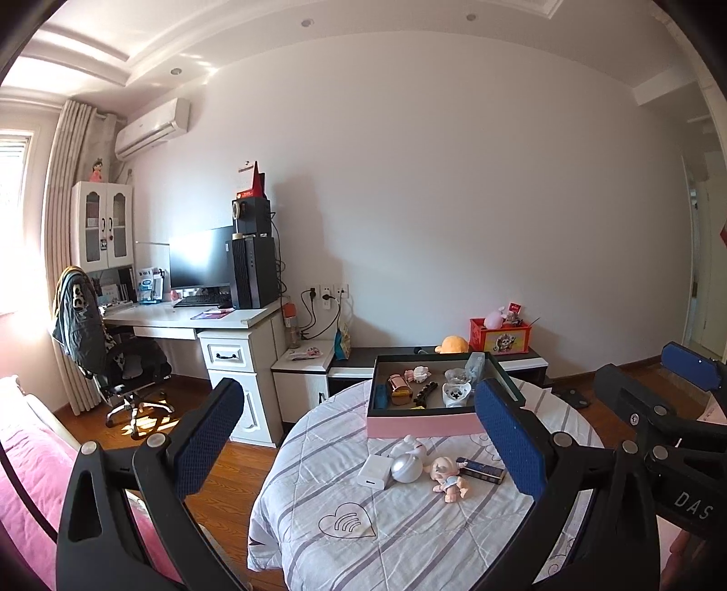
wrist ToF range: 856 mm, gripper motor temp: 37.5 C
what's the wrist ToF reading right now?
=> 856 mm
If I'm looking through this camera, how far away is the pink-sided box near 422,425?
=> 0.42 metres.
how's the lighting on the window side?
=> Bright daylight, window blown out
Quick check: how far is the small baby doll near 448,477 from the spot at 233,148?
=> 2.01 metres.
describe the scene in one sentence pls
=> A bedroom seen past dark gripper arms with blue pads, with a round table under a quilted white cover holding an open box and small toys, and a computer desk and chair by the window.
Give me the range from the camera to the point near 406,461.
=> 0.32 metres.
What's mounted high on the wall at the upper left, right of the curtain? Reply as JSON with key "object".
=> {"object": "air conditioner"}
